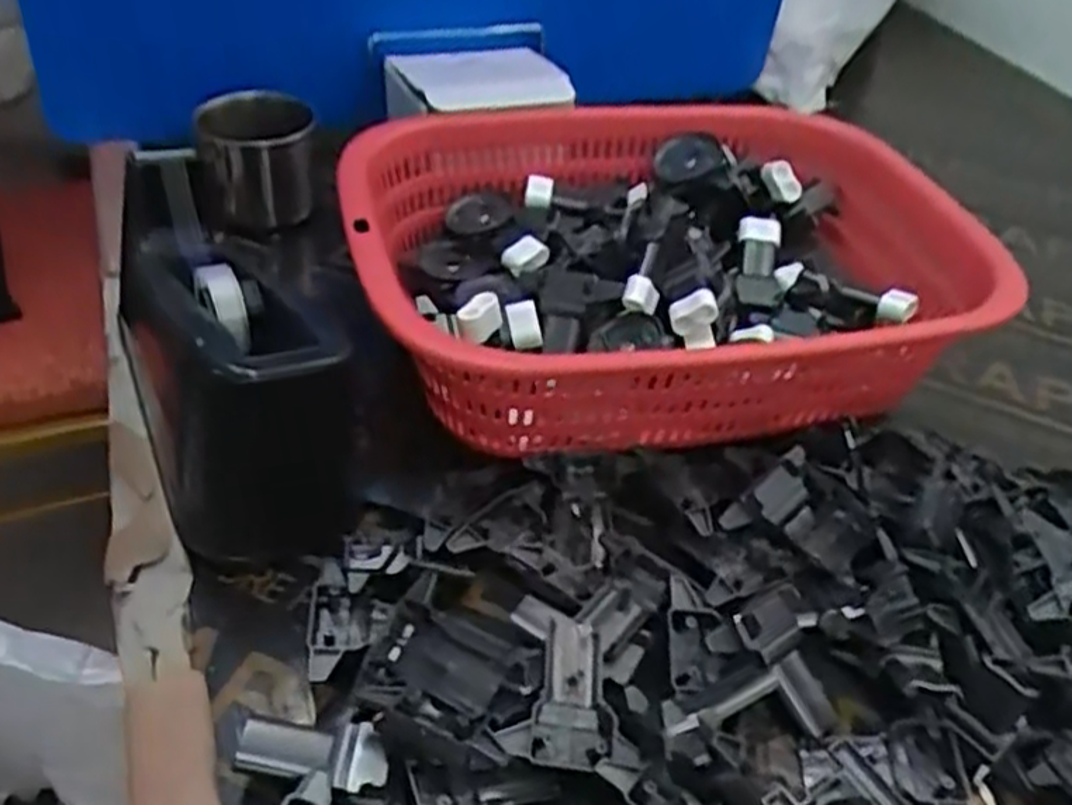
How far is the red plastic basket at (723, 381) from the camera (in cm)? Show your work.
Edge pixels: (366, 299), (1019, 264)
Physical size ≈ 36.8 cm
Size in pixels = √((1019 − 366)² + (299 − 264)²) = 654 px
Focal length ≈ 960 px
Distance from the camera = focal length × physical size / size in pixels = 960 × 36.8 / 654 = 54.0 cm
